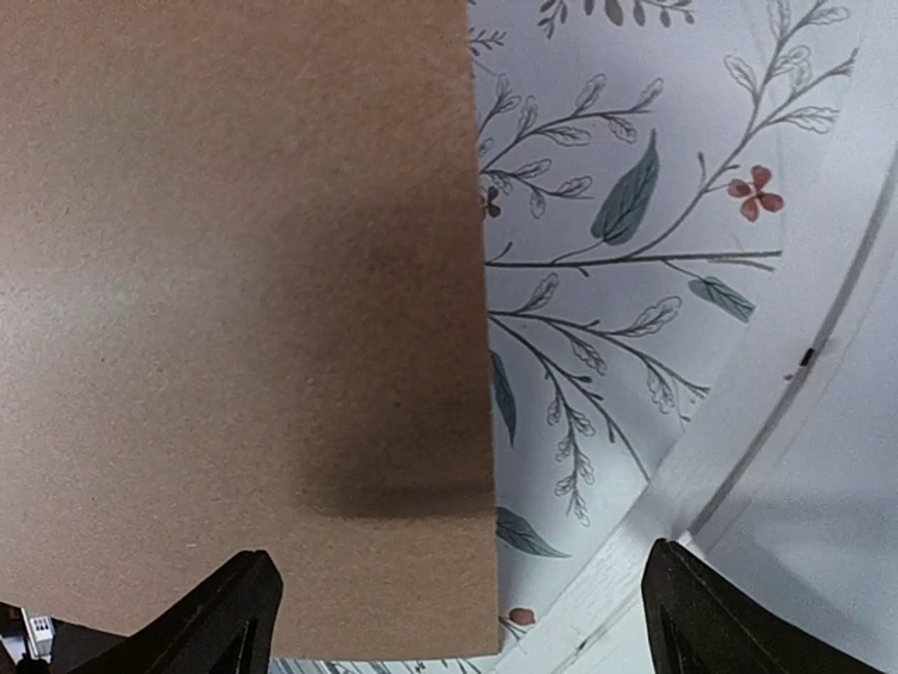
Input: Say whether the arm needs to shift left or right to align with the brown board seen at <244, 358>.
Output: left
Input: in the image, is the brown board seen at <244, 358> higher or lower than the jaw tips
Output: higher
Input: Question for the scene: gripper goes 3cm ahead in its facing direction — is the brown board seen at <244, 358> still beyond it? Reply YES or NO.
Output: NO
